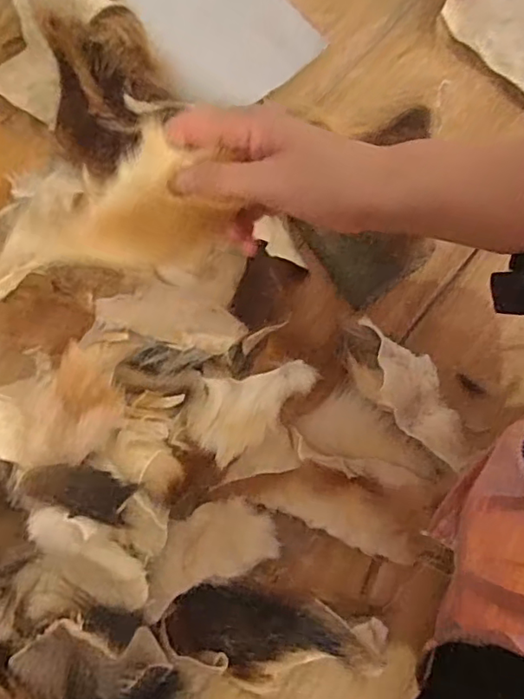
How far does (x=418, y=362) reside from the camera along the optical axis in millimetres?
492

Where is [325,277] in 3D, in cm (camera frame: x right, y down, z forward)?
(5.9, -6.6, 53.3)

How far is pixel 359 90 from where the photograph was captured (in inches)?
22.80

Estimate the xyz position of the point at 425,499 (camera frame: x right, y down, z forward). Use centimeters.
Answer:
(13.4, 12.3, 46.1)

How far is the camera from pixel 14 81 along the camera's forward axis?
0.581 metres

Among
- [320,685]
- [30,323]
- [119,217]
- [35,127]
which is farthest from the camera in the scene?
[35,127]

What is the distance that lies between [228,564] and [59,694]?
14.6cm

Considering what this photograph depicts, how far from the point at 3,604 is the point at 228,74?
528 millimetres

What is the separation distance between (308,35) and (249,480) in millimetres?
464

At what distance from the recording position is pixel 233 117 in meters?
0.353

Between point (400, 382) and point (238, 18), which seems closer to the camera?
point (400, 382)

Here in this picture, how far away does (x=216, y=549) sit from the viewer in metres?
0.450

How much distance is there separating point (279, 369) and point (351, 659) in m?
0.234

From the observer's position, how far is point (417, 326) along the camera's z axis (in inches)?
20.52

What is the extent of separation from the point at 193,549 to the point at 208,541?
13 millimetres

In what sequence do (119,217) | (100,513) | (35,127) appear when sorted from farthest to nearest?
(35,127) → (100,513) → (119,217)

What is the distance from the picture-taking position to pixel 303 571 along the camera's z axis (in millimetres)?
460

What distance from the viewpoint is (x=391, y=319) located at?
522 mm

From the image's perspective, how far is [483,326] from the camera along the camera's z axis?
0.521 metres

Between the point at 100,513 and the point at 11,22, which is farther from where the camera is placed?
the point at 11,22

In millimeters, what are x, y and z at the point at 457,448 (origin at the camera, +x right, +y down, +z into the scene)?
(161, 82, 464)

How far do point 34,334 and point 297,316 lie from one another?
22.2 cm

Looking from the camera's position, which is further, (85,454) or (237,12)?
(237,12)
